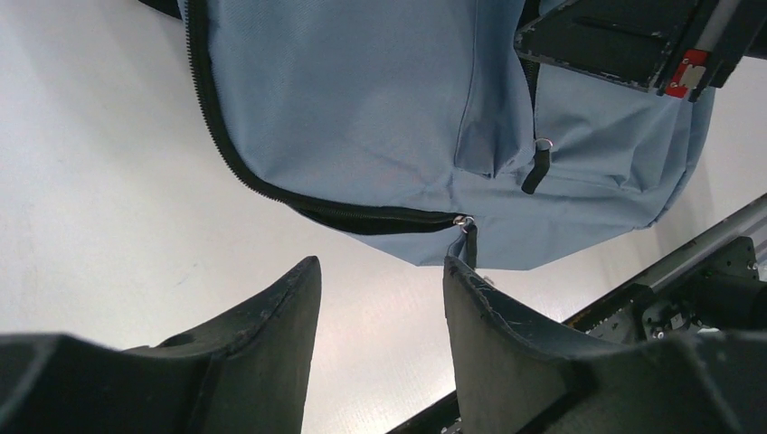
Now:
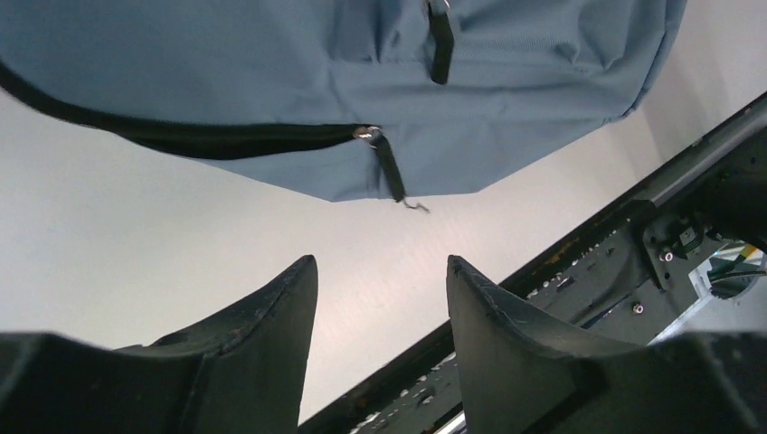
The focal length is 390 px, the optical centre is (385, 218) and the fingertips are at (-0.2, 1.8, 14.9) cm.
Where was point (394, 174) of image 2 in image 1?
[472, 251]
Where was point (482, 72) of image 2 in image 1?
[556, 187]
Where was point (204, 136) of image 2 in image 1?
[349, 213]
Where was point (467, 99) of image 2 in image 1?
[540, 203]
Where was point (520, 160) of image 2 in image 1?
[565, 250]
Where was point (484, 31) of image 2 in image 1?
[566, 162]
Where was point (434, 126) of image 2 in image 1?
[511, 219]
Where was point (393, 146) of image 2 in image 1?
[478, 232]
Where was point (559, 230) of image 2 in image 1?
[578, 306]
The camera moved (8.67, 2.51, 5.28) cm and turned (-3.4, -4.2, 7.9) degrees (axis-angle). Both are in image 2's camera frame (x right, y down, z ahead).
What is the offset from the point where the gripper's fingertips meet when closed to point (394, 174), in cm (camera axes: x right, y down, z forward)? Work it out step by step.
Same point in image 1: (472, 251)
Lens distortion: small
Without the rotation = (472, 251) rotated by (3.4, 4.2, -7.9) degrees = (504, 214)
Parallax in x = 504 − 394 = 110 px
Pixels from centre = 504 − 385 = 119 px
Depth = (focal length × move right − pixels from centre × move ahead) ÷ parallax = (390 × 8.67 − 119 × 5.28) ÷ 110 = (3381.3 − 628.32) ÷ 110 = 2752.98 ÷ 110 = 25.0 cm
Right of the camera = (x − centre x) × depth ÷ focal length = (394 − 385) × 25.0 ÷ 390 = 0.6 cm
Down from the camera = (y − centre y) × depth ÷ focal length = (174 − 218) × 25.0 ÷ 390 = -2.8 cm
From the fingertips = (right, down, depth) − fingertips = (0.6, -2.8, 25.0) − (-0.2, 1.8, 14.9) = (0.8, -4.6, 10.1) cm
Would closing now pinch that exact spot? no
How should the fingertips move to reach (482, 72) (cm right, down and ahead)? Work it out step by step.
Same point in image 1: (556, 187)
Lens distortion: small
Without the rotation = (556, 187) rotated by (3.4, 4.2, -7.9) degrees = (585, 136)
Parallax in x = 585 − 482 = 103 px
Pixels from centre = 585 − 385 = 200 px
Depth = (focal length × move right − pixels from centre × move ahead) ÷ parallax = (390 × 8.67 − 200 × 5.28) ÷ 103 = (3381.3 − 1056) ÷ 103 = 2325.3 ÷ 103 = 22.6 cm
Right of the camera = (x − centre x) × depth ÷ focal length = (482 − 385) × 22.6 ÷ 390 = 5.6 cm
Down from the camera = (y − centre y) × depth ÷ focal length = (72 − 218) × 22.6 ÷ 390 = -8.5 cm
From the fingertips = (right, down, depth) − fingertips = (5.6, -8.5, 22.6) − (-0.2, 1.8, 14.9) = (5.8, -10.3, 7.7) cm
Would closing now pinch that exact spot? no
